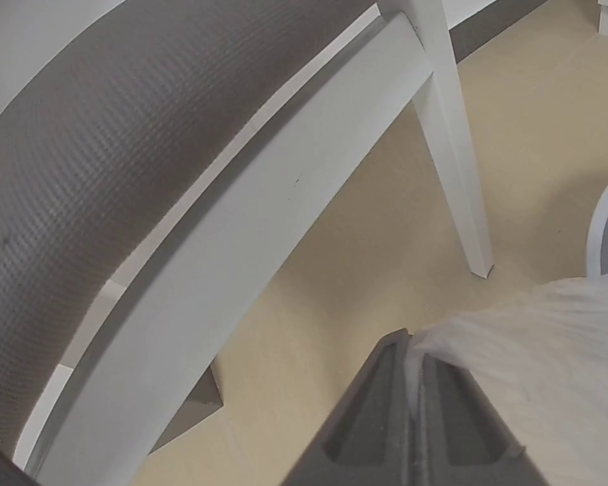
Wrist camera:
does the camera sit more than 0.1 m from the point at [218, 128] No.
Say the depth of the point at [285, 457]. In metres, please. Roughly 0.457 m.
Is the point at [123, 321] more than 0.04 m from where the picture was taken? Yes.
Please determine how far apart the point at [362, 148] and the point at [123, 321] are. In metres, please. Roughly 0.118 m.
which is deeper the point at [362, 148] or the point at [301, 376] The point at [301, 376].
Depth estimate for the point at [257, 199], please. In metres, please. Roughly 0.122 m.
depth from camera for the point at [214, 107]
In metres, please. Roughly 0.077 m.
